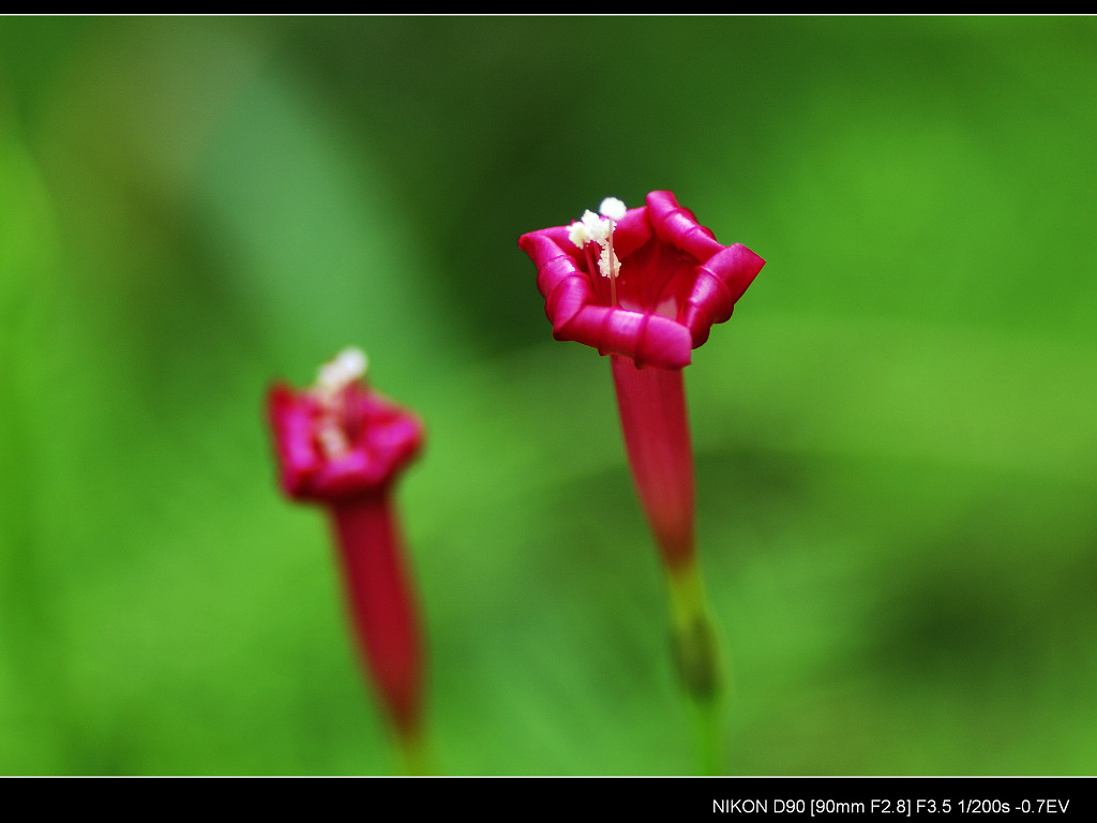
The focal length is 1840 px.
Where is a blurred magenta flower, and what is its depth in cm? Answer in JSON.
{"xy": [357, 497], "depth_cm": 14.3}
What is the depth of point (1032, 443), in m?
0.192
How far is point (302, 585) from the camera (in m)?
0.181
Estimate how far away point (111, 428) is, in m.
0.189
